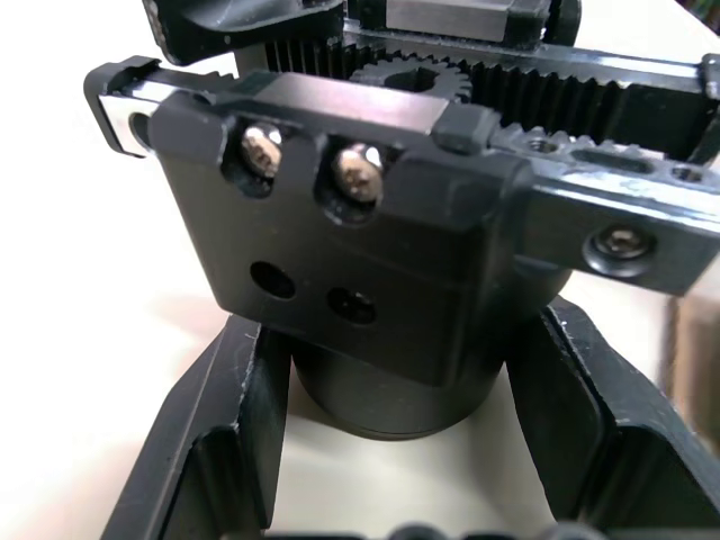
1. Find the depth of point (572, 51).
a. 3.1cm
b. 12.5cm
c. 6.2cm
c
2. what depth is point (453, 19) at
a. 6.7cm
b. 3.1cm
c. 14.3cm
a
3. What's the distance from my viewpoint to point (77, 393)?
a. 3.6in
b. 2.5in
a
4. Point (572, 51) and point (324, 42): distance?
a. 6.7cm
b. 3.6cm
b
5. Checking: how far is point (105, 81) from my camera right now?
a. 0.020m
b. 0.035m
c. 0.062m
c
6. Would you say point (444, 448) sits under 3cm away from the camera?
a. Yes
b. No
b
